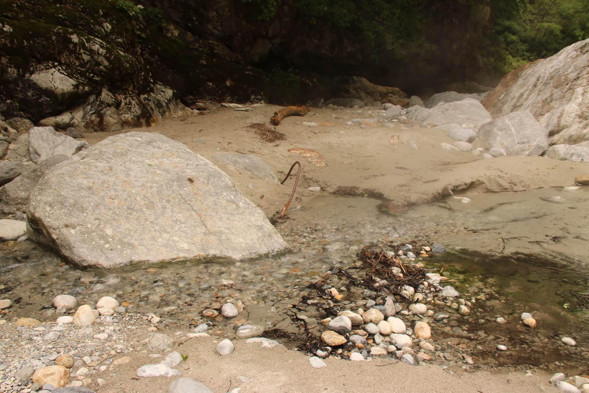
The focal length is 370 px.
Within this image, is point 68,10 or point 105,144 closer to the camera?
point 105,144

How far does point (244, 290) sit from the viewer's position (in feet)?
7.78

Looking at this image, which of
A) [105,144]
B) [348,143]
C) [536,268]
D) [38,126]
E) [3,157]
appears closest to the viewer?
[536,268]

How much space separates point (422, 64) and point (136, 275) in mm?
13139

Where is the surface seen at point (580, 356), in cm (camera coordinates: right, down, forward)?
(138, 77, 178)

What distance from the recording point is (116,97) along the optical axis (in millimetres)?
6301

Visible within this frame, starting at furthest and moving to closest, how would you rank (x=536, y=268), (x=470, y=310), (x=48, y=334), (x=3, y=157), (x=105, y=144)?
(x=3, y=157), (x=105, y=144), (x=536, y=268), (x=470, y=310), (x=48, y=334)

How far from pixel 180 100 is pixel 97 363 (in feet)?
23.1

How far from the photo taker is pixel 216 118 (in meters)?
7.42

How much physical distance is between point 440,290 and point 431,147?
4516mm

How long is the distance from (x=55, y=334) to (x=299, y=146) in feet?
15.7

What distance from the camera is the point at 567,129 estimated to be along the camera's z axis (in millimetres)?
6035

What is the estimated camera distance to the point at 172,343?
1.75 m

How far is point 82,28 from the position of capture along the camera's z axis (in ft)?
20.0

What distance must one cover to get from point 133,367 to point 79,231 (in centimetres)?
134

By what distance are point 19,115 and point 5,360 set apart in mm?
4801

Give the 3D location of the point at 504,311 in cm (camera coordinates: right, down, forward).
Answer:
(124, 68, 216)

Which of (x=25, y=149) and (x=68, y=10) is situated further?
(x=68, y=10)

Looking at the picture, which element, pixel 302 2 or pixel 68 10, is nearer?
pixel 68 10

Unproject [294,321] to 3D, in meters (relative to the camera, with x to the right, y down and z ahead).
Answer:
(0.00, 0.70, 2.06)

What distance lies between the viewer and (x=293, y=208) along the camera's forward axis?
4.16m

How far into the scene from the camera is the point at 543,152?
5875 millimetres

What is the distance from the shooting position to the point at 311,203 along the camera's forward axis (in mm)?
4309
